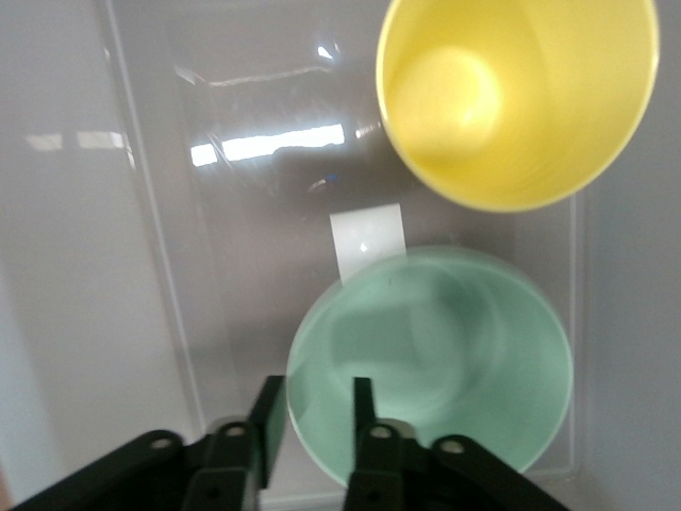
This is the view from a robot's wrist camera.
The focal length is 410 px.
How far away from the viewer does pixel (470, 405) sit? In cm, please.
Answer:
21.8 centimetres
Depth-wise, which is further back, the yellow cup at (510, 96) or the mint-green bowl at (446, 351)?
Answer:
The mint-green bowl
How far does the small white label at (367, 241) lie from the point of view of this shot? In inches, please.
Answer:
8.2 inches
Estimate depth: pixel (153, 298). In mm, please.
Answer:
213 millimetres
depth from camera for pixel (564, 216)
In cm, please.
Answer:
20.7 centimetres
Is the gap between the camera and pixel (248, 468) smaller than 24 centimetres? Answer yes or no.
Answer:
Yes
